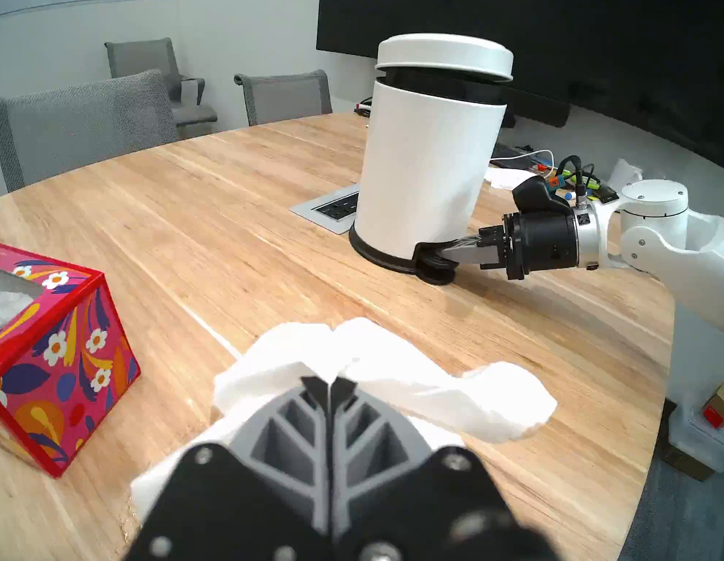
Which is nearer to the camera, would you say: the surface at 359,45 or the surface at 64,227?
The surface at 64,227.

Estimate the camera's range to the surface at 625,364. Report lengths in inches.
16.6 inches.

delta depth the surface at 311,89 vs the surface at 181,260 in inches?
33.7 inches.

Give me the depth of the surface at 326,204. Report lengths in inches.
26.0 inches.

